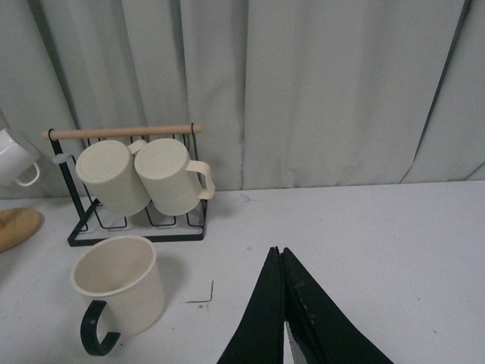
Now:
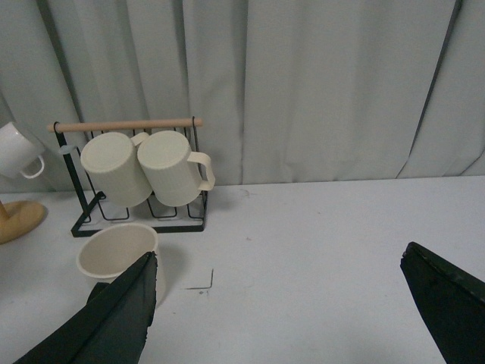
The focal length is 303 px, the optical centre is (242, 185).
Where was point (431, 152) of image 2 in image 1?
[436, 156]
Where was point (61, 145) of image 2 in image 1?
[56, 153]
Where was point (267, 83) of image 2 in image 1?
[269, 87]
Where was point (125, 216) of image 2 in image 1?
[123, 224]
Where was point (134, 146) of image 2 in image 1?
[131, 155]
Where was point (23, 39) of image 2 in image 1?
[15, 44]
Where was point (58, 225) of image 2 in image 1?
[55, 234]
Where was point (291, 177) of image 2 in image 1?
[292, 182]
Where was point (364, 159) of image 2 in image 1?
[367, 164]
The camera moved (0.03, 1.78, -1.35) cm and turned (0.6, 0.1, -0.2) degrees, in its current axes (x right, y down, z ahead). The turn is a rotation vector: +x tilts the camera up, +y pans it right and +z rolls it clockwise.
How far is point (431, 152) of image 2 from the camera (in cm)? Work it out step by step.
In image 1: (436, 156)
Lens distortion: small
Without the rotation = (436, 156) rotated by (-0.6, -0.1, 0.2) degrees = (435, 160)
Disparity in y = 160 - 152 = 8 px, too small to triangulate
Estimated depth ~ 59.7 cm
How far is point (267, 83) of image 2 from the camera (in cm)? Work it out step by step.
In image 1: (269, 87)
Lens distortion: small
Without the rotation = (269, 87) rotated by (-0.6, -0.1, 0.2) degrees = (269, 91)
Disparity in y = 91 - 83 = 8 px, too small to triangulate
Estimated depth ~ 49.4 cm
